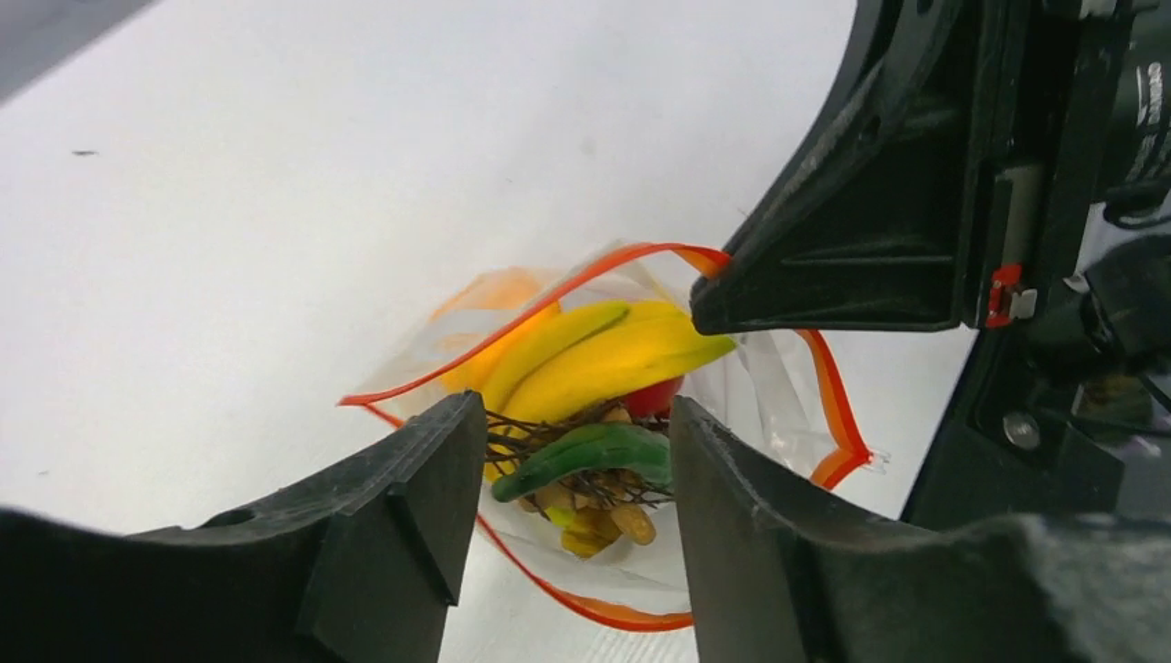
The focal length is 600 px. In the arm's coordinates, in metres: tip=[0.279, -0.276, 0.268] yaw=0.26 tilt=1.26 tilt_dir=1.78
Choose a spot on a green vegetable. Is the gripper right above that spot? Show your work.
Green vegetable: at (599, 445)
Spot straight below the gripper: (543, 478)
Offset right in the image ≈ 0.024 m
Offset up in the image ≈ 0.014 m
Image right, in the arm's axes = (cos(yaw), sin(yaw)) = (cos(0.26), sin(0.26)) = (0.966, 0.257)
Image up, in the arm's axes = (-sin(yaw), cos(yaw)) = (-0.257, 0.966)
Move = offset right · image right + offset up · image up = 0.024 · (0.966, 0.257) + 0.014 · (-0.257, 0.966) = (0.020, 0.020) m
Target = tip + move = (0.279, -0.276) + (0.020, 0.020) = (0.299, -0.256) m
Distance to move = √(0.020² + 0.020²) = 0.028 m
Lined up (within 0.02 m)? 0.028 ≥ 0.02, so no
